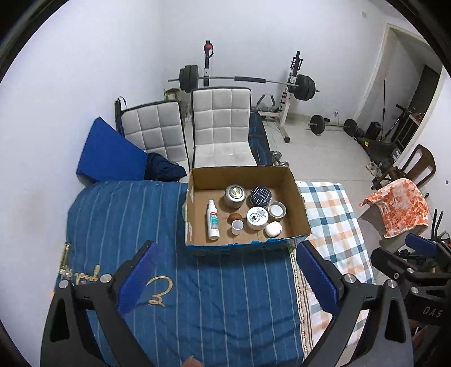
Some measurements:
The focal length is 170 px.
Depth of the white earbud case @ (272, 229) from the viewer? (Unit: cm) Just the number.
50.3

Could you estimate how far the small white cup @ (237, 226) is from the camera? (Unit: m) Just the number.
0.499

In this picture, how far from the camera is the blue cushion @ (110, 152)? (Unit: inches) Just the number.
26.6

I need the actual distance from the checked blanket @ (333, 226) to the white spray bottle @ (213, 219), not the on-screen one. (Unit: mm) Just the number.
432

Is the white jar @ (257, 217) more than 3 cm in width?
yes

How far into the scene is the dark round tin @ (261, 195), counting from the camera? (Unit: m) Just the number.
0.564

